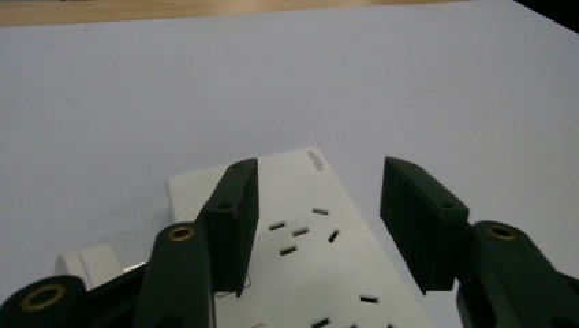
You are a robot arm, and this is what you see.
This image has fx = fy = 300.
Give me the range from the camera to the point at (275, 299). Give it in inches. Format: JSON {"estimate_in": 4.5}
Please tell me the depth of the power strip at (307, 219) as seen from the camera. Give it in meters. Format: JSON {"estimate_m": 0.141}
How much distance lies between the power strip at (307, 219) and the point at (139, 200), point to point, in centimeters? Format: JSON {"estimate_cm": 9.2}
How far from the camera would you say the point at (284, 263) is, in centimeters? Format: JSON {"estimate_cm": 12.5}
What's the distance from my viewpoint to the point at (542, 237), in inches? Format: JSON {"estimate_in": 7.5}
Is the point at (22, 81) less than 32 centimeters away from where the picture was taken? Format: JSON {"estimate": true}
